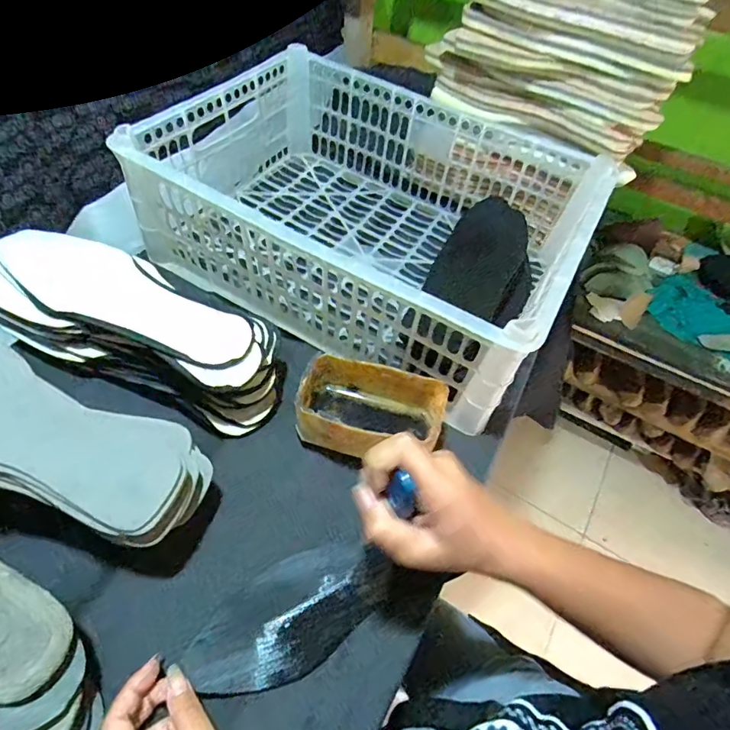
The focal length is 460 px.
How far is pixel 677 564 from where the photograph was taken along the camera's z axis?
4.170 ft

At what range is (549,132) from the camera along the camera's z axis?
1.766ft

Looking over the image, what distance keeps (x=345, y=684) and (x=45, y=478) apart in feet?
0.821

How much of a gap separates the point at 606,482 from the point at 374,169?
1181 mm

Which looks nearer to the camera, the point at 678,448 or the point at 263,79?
the point at 263,79

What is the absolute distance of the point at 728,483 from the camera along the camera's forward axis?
3.845 feet

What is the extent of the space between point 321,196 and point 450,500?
1.665 ft

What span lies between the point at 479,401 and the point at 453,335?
0.069 meters

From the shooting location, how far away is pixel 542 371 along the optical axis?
48.30 inches

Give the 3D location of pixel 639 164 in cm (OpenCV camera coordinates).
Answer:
(61.3, -44.8, 102.5)

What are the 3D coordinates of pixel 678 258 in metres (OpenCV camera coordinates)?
(0.694, -0.236, 1.016)

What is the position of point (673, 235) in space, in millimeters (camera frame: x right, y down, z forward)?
(723, -303, 1074)

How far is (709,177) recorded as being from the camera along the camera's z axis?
893 millimetres

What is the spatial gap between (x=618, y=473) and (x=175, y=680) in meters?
1.410

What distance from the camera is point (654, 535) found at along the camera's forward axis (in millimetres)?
1307

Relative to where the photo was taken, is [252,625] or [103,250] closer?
[252,625]

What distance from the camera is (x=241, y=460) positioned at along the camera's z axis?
0.416m

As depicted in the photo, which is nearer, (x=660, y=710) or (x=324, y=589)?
(x=660, y=710)

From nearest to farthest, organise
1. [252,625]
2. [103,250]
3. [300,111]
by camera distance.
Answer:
1. [252,625]
2. [103,250]
3. [300,111]

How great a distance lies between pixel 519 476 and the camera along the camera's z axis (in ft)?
4.832

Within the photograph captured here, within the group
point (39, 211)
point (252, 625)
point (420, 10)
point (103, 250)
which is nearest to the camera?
point (252, 625)

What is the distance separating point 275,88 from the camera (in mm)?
590

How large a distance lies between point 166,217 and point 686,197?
3.379 feet
